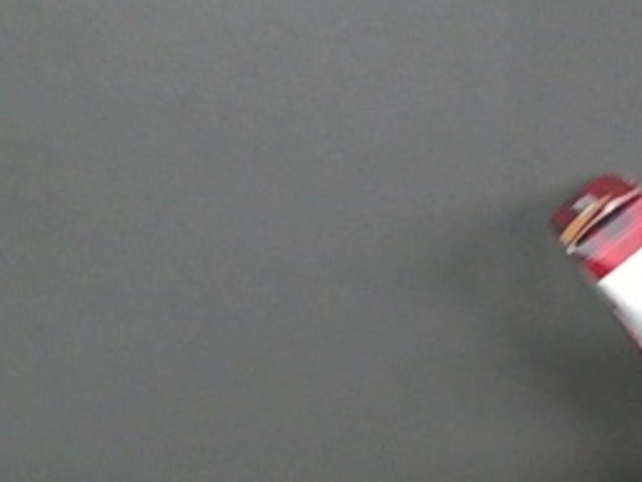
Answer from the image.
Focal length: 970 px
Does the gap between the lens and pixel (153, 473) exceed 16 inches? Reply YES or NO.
YES
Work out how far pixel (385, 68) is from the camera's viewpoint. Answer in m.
0.487
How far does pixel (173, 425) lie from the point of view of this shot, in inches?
20.9
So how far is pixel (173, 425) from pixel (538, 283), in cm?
20.8
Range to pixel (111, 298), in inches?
20.8
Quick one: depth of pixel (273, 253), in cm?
50.9
